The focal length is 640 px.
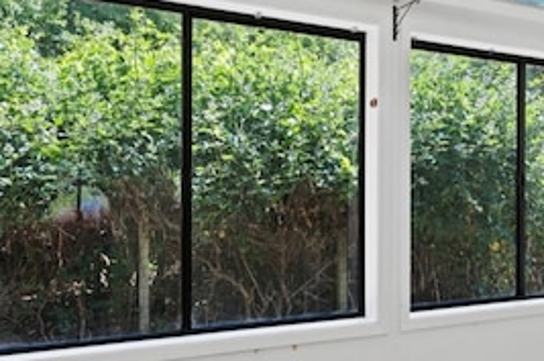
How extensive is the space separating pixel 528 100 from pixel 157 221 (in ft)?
7.73

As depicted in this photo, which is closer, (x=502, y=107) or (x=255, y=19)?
(x=255, y=19)

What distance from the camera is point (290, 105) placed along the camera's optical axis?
3.27 meters

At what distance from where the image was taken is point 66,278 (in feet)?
9.40

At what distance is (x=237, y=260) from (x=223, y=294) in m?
0.18

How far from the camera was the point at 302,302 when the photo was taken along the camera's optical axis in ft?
10.6

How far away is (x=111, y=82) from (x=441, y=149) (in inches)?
70.4

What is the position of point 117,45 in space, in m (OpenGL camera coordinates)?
(-0.65, 0.58, -2.96)

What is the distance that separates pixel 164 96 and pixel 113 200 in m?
0.52

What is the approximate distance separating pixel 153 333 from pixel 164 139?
0.87 m

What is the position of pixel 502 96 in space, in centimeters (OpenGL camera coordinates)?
(141, 51, -375)

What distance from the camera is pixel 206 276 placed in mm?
3063

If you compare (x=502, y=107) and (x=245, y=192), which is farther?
(x=502, y=107)

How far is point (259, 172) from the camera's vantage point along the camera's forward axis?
3.21 m

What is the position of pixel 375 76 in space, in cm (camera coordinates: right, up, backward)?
(54, 53, -327)

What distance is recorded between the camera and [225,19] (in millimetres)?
3106

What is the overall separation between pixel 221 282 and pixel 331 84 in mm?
1150

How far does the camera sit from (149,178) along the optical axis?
9.80 ft

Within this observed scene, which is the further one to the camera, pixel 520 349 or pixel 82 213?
pixel 520 349

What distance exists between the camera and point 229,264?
10.2 feet

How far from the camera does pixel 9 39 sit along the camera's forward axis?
2.83 m
